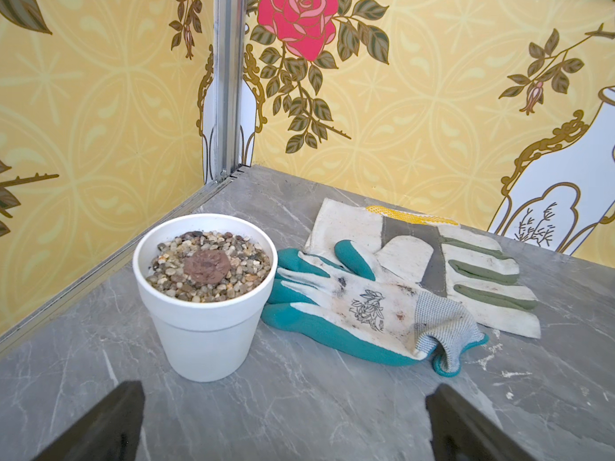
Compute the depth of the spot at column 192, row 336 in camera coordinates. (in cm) 16.9 centimeters
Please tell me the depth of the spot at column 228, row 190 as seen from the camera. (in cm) 44.7 centimeters
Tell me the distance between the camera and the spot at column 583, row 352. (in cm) 31.5 centimeters
